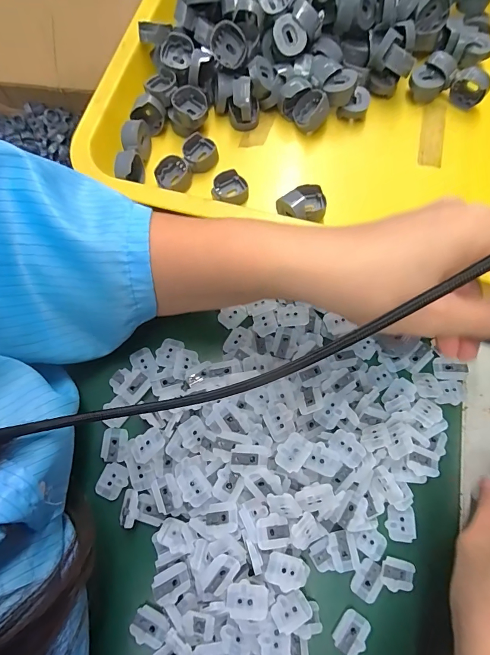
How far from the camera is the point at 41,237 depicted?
7.90 inches

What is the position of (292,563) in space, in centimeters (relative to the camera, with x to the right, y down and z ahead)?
(2.6, 13.1, 18.4)

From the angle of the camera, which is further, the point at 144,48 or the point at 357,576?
the point at 144,48

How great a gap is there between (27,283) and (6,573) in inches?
5.86

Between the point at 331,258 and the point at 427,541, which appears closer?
the point at 331,258

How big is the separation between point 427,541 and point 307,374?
12.7cm

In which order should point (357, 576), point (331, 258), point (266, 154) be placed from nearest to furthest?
point (331, 258) < point (357, 576) < point (266, 154)

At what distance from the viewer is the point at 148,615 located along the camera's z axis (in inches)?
7.57

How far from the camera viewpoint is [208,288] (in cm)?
19.6

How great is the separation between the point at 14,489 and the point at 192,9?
37.3 cm

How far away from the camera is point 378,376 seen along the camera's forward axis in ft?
0.797

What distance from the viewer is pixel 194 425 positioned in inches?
8.67

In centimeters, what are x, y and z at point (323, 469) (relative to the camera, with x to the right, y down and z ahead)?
(4.6, 8.5, 20.2)

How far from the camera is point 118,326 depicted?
22.1cm

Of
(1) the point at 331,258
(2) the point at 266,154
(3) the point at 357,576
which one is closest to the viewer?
(1) the point at 331,258

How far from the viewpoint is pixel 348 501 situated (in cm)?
20.8

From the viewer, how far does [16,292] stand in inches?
7.95

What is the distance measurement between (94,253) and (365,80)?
11.17 inches

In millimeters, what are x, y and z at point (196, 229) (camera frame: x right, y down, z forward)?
(-25, -49, 193)

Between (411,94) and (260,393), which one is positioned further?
(411,94)

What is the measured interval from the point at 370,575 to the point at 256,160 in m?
0.318

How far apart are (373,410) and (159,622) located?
0.586ft

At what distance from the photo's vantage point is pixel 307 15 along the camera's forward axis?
0.310m
